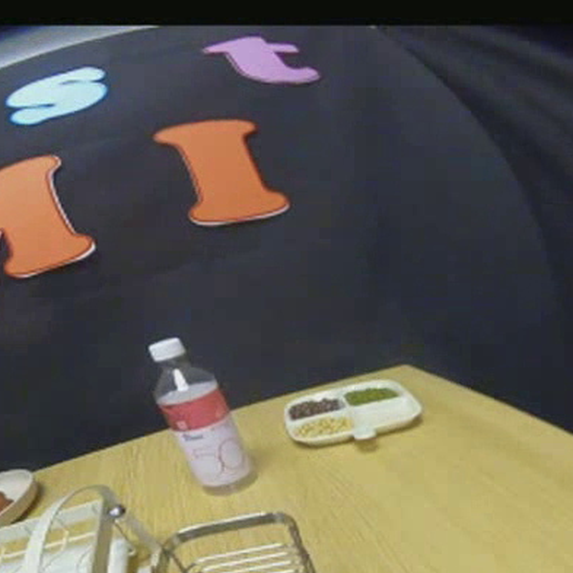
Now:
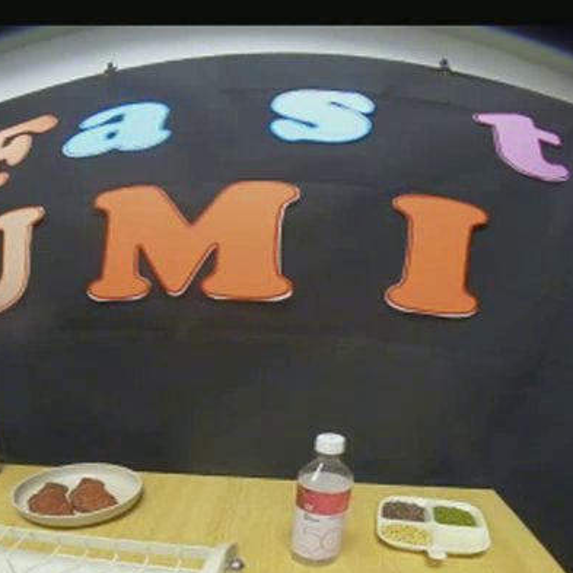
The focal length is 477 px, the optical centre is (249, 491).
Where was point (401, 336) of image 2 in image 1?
[226, 249]
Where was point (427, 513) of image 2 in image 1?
[340, 402]
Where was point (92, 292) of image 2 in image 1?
out of view
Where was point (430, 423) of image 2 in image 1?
[307, 315]
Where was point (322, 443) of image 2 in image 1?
[158, 351]
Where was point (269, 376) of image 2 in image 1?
[118, 326]
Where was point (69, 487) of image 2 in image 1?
out of view
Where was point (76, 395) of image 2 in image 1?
out of view
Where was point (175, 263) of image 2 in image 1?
out of view
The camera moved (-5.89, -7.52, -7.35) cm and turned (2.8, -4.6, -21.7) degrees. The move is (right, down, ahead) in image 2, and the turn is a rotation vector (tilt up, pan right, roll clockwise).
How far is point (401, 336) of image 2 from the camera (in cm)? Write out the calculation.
Same point in image 1: (226, 249)
Lens distortion: too large to triangulate
Estimated depth ≈ 65.5 cm
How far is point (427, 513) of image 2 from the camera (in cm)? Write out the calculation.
Same point in image 1: (340, 402)
Lens distortion: too large to triangulate
Estimated depth ≈ 62.6 cm
